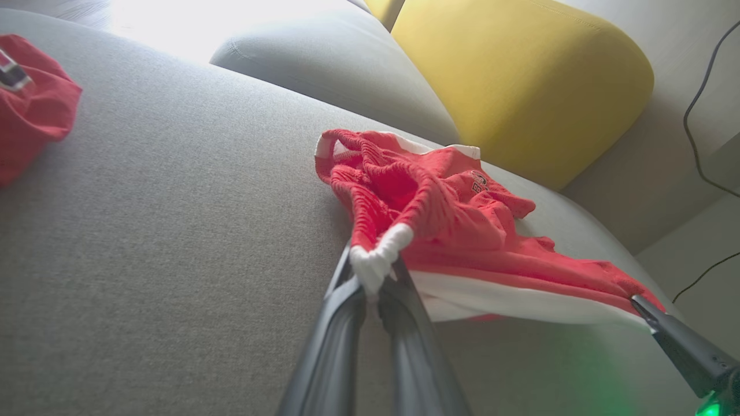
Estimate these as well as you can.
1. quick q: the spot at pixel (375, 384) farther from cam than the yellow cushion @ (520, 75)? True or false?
False
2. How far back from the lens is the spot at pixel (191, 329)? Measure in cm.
The spot at pixel (191, 329) sits about 13.5 cm away.
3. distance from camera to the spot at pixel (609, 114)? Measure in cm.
It's 59.2 cm away.
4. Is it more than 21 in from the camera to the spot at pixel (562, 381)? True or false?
False
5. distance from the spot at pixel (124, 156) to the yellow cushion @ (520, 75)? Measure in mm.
696 mm
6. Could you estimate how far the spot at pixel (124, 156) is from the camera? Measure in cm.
Roughly 18.1 cm.
